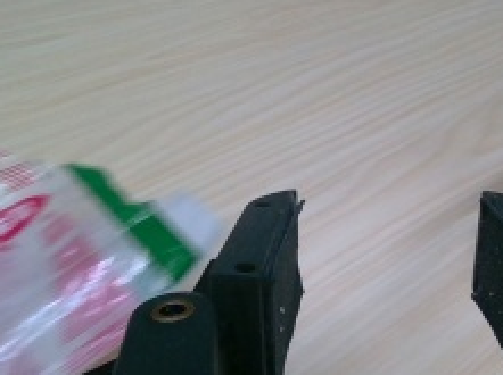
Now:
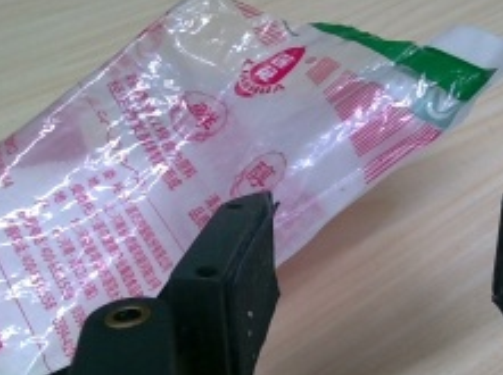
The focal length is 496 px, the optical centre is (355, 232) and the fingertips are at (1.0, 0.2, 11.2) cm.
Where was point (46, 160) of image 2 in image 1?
out of view
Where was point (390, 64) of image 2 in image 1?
[119, 232]
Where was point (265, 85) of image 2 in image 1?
out of view
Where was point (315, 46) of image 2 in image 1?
[58, 197]
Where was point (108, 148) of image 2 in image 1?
out of view
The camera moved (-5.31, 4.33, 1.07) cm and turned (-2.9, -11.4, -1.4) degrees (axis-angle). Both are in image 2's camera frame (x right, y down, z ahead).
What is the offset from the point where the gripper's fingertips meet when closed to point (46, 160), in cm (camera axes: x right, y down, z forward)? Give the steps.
Same point in image 1: out of view, so can't triangulate
Estimated depth: about 15.3 cm
Right of the camera = (x - centre x) * depth / focal length = (46 - 355) * 15.3 / 496 = -9.5 cm
Down from the camera = (y - centre y) * depth / focal length = (160 - 232) * 15.3 / 496 = -2.2 cm
From the fingertips = (right, down, depth) - fingertips = (-9.5, -2.2, 15.3) - (1.0, 0.2, 11.2) = (-10.5, -2.4, 4.1) cm
If I closed now, would that point be between the fingertips? no
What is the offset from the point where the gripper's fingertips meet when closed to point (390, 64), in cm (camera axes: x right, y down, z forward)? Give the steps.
Same point in image 1: (119, 232)
Lens distortion: small
With the camera's turn undone = (119, 232) rotated by (2.9, 11.4, 1.4) degrees = (231, 203)
Parallax in x = 231 - 390 = -159 px
Pixels from centre = 231 - 355 = -124 px
Depth = (focal length * move right - pixels from centre * move ahead) / parallax = (496 * (-5.31) - (-124) * 1.07) / (-159) = (-2633.76 - (-132.68)) / (-159) = -2501.08 / (-159) = 15.7 cm
Right of the camera = (x - centre x) * depth / focal length = (390 - 355) * 15.7 / 496 = 1.1 cm
Down from the camera = (y - centre y) * depth / focal length = (64 - 232) * 15.7 / 496 = -5.3 cm
From the fingertips = (right, down, depth) - fingertips = (1.1, -5.3, 15.7) - (1.0, 0.2, 11.2) = (0.1, -5.5, 4.5) cm
If I closed now, would that point be between the fingertips? no
